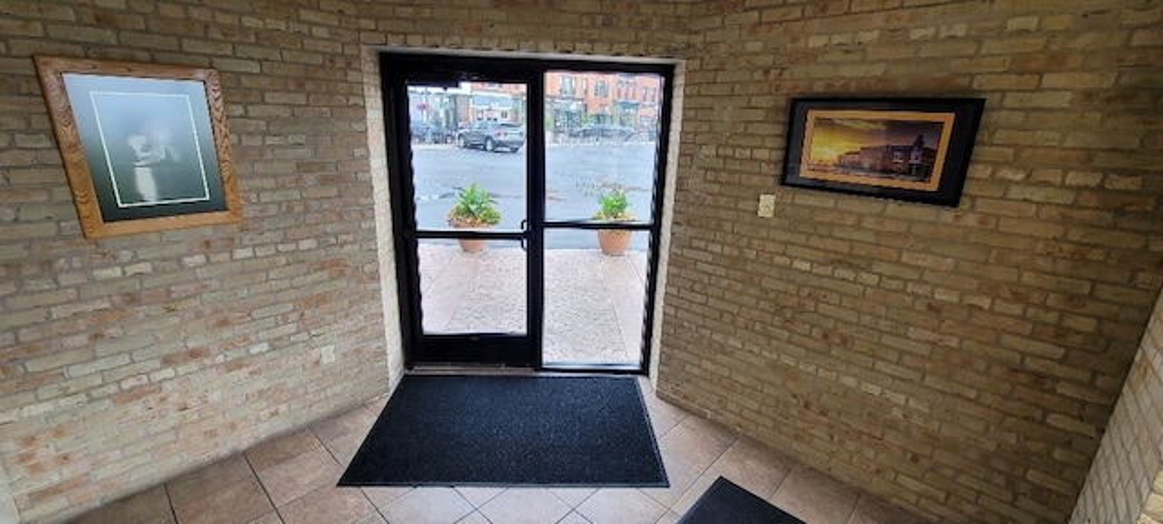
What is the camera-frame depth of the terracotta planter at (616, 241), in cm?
441.0
